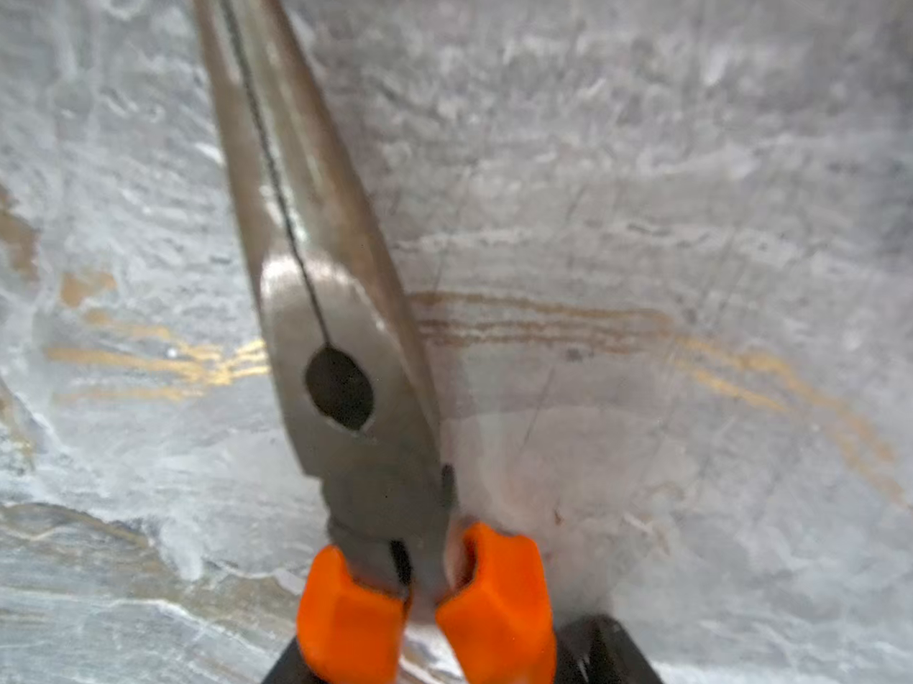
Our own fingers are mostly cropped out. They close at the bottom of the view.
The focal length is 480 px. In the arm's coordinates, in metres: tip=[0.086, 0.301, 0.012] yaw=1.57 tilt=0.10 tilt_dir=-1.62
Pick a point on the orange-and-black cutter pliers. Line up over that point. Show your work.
Orange-and-black cutter pliers: pixel (474, 578)
Spot straight below the gripper: (470, 628)
Error right in the picture ≈ 0.001 m
Error up in the picture ≈ 0.026 m
Picture right, in the arm's axes = (cos(yaw), sin(yaw)) = (cos(1.57), sin(1.57)) = (0.001, 1.000)
Picture up, in the arm's axes = (-sin(yaw), cos(yaw)) = (-1.000, 0.001)
Move = error right * picture right + error up * picture up = 0.001 * (0.001, 1.000) + 0.026 * (-1.000, 0.001) = (-0.026, 0.001) m
New position = tip + move = (0.086, 0.301) + (-0.026, 0.001) = (0.060, 0.302) m
Distance to move = sqrt((-0.026)^2 + 0.001^2) = 0.026 m
Lined up to begin with (within 0.02 m)? 0.026 >= 0.02, so no
